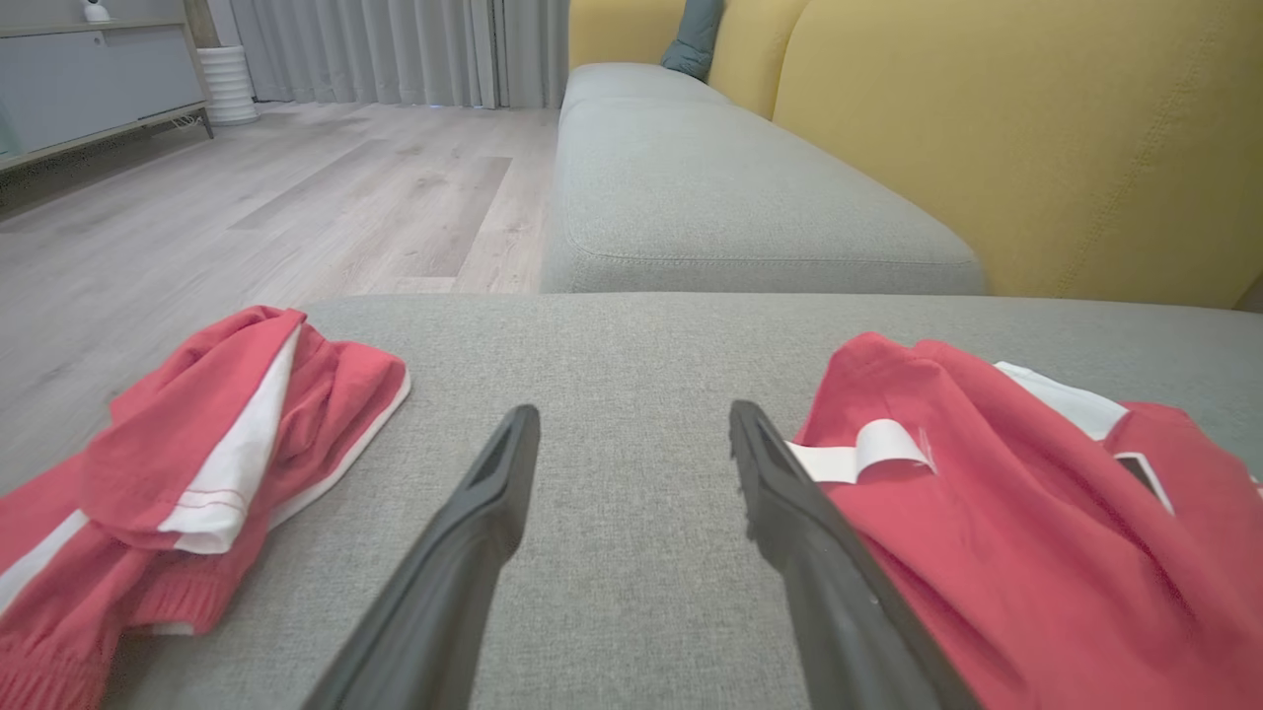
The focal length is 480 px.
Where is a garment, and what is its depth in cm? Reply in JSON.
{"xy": [243, 425], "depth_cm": 18.0}
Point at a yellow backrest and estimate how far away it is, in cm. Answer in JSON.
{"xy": [1054, 116], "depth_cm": 55.3}
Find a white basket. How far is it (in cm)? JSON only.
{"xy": [230, 109], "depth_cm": 245.5}
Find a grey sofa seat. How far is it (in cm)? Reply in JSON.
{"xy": [637, 622], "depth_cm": 17.0}
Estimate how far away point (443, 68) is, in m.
3.085
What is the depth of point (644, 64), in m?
2.359
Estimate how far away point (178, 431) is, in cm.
16.8
